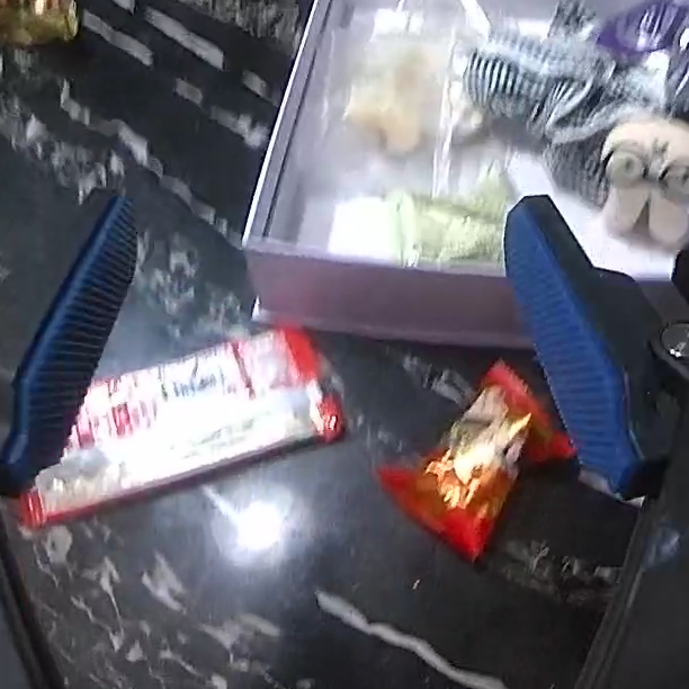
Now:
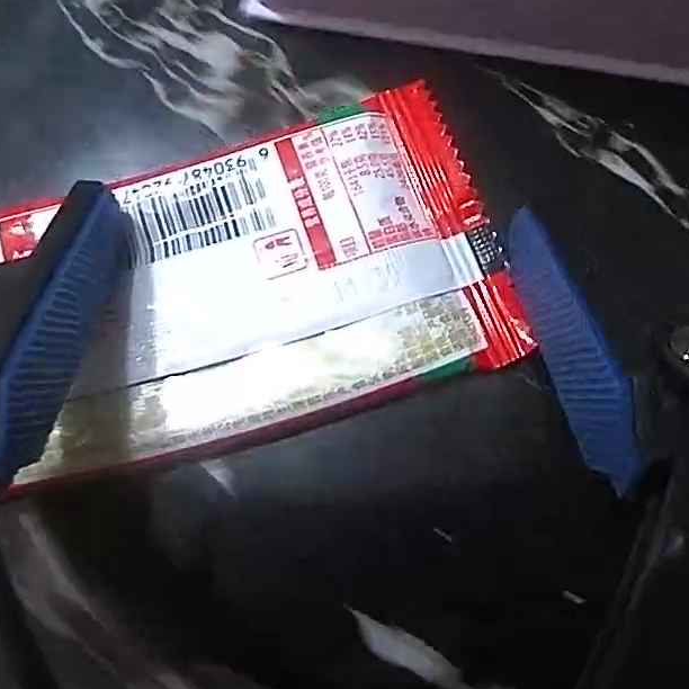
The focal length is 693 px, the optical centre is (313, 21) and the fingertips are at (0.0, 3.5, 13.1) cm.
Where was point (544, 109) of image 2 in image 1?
[404, 361]
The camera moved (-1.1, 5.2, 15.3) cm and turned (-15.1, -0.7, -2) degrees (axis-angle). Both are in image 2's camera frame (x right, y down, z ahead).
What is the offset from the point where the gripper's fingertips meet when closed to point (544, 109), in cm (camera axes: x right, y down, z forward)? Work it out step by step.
Match in image 1: (404, 361)
Lens distortion: noticeable, but triangulation still works here
Corrected for the turn = (404, 361) rotated by (15.1, 0.7, 2) degrees = (397, 159)
Shift in x = 397 − 544 = -147 px
Pixels from centre = 397 − 313 = 84 px
Depth = (focal length × move right − pixels from centre × move ahead) ÷ shift = (693 × (-1.1) − 84 × 15.3) ÷ (-147) = (-762.3 − 1285.2) ÷ (-147) = -2047.5 ÷ (-147) = 13.9 cm
Right of the camera ≈ 4.8 cm
Down from the camera ≈ 1.9 cm
Offset = (right, down, depth) − fingertips = (4.8, 1.9, 13.9) − (0.0, 3.5, 13.1) = (4.8, -1.6, 0.8) cm
Between the fingers? maybe
